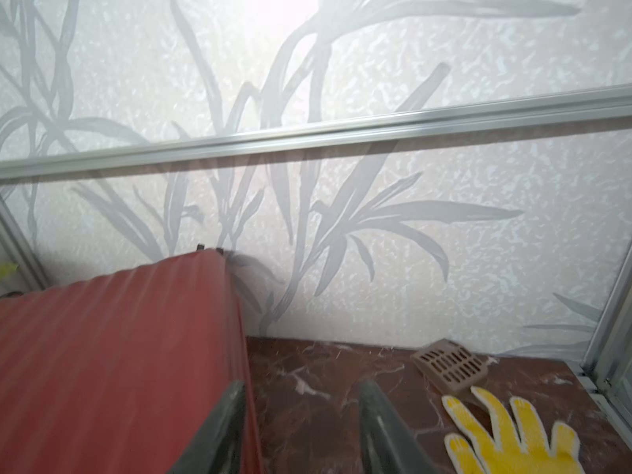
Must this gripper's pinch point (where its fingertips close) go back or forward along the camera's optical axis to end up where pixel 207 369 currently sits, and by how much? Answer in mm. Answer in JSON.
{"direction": "forward", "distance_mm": 127}

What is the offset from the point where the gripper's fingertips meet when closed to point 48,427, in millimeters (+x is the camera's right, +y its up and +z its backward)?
(-194, -81, -90)

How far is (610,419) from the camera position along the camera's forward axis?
1.305ft

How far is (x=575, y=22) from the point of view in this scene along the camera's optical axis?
0.325 meters

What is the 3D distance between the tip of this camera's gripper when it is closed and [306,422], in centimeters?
39.0

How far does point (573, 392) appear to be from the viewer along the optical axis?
0.430m

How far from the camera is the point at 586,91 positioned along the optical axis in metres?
0.322

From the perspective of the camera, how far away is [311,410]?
43.2cm

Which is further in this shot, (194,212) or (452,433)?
(194,212)

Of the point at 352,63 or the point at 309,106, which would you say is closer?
the point at 352,63

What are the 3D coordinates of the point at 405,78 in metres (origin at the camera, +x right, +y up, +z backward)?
(0.120, 0.202, -0.373)

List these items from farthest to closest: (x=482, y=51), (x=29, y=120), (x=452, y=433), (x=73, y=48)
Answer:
(x=29, y=120) > (x=73, y=48) > (x=452, y=433) > (x=482, y=51)

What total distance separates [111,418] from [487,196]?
50.4 cm

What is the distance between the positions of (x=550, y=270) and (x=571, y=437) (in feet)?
0.698

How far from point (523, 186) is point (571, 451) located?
1.071ft

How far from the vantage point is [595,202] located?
0.398 m

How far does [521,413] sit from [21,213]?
1045 mm

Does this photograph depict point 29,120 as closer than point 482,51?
No

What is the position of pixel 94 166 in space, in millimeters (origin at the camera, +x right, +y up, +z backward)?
(-404, 120, -461)

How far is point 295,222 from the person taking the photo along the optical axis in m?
0.490

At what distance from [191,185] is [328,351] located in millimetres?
403

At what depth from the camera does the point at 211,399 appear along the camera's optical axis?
0.196 m

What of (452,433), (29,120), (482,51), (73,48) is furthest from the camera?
(29,120)

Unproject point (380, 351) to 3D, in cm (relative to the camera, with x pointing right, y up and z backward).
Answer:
(12.3, -20.6, -52.2)

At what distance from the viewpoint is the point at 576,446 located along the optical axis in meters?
0.364

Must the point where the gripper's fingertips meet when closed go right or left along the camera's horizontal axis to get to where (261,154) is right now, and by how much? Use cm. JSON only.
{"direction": "left", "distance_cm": 8.8}

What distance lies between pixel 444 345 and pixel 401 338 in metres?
0.080
